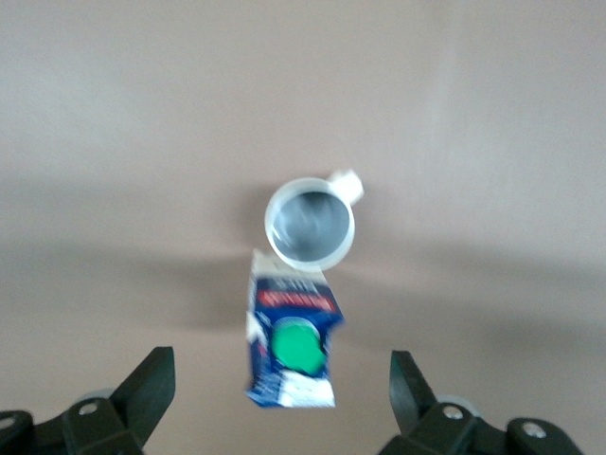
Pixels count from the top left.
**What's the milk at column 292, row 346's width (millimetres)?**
The milk at column 292, row 346 is approximately 64mm in width.

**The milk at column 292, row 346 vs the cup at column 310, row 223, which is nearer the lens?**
Measured from the camera, the closer of the milk at column 292, row 346 and the cup at column 310, row 223 is the milk.

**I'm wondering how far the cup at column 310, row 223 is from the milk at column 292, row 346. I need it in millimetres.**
The direct distance between the milk at column 292, row 346 and the cup at column 310, row 223 works out to 198mm.

